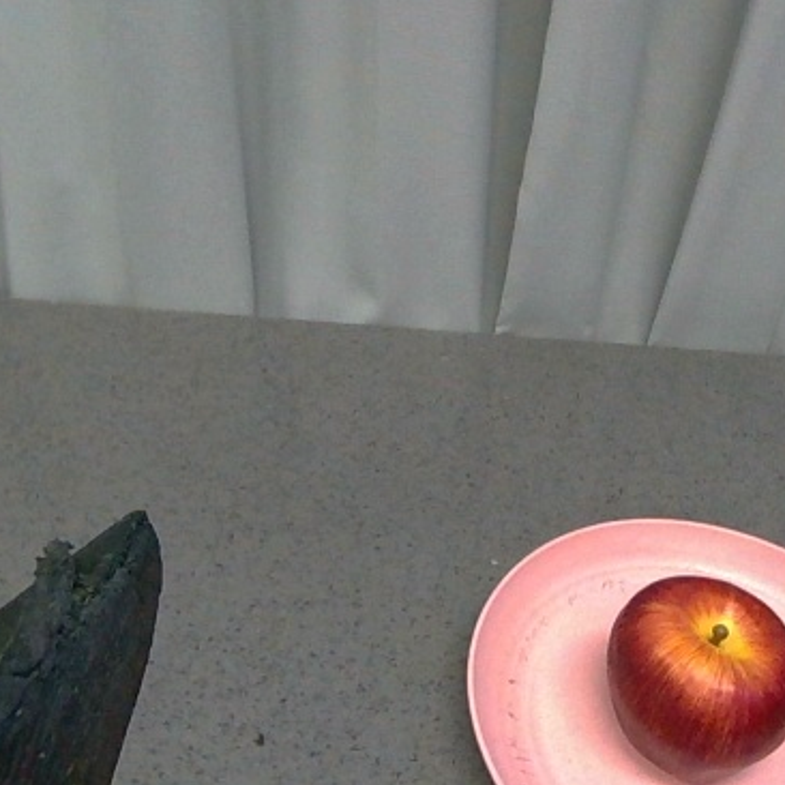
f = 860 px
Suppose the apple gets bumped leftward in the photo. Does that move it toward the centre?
Yes
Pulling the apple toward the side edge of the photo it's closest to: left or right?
Right
